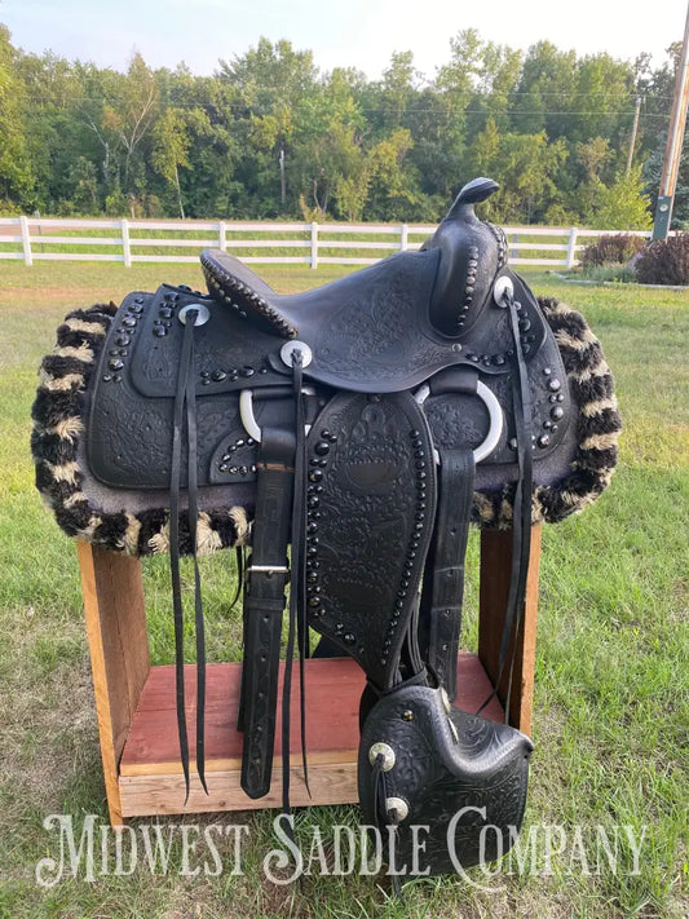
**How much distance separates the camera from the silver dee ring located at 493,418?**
~1081 mm

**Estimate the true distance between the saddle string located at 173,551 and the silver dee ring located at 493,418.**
~441 mm

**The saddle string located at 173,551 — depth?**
~1015 mm

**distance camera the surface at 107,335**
~1090 mm

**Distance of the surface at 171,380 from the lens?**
~1054 mm

